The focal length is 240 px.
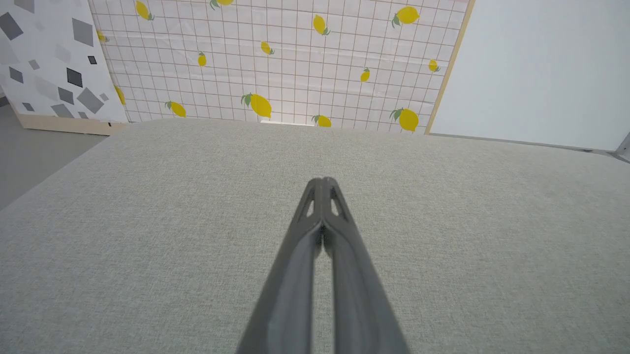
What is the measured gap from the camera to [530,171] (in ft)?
1.197

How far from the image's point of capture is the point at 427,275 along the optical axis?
0.203m

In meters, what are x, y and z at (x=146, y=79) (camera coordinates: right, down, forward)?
(-0.641, -0.343, 0.899)

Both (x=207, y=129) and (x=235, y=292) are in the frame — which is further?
(x=207, y=129)

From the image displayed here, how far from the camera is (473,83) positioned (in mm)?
1023

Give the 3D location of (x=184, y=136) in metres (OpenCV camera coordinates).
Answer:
(-0.210, -0.053, 0.386)

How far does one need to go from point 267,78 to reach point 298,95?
0.422ft

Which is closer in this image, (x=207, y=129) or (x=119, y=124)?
(x=207, y=129)

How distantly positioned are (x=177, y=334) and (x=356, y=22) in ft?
2.894

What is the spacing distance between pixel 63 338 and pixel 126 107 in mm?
1085

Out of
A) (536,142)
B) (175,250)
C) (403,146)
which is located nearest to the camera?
(175,250)

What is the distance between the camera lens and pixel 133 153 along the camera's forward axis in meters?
0.338

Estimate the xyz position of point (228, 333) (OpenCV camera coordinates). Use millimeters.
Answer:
(-60, 115, 164)

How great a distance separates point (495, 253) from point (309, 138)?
0.934 feet

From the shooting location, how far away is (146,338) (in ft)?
0.516

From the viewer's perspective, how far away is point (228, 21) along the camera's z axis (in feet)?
2.554

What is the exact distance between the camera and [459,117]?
1115 mm

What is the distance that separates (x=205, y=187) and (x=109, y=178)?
12.9 cm

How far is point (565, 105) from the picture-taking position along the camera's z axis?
3.471 feet

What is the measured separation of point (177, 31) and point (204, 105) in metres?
0.265

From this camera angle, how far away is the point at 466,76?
3.314ft

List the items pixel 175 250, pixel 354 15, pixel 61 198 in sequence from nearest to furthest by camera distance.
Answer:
pixel 175 250
pixel 61 198
pixel 354 15

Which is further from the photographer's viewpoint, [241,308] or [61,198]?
[61,198]
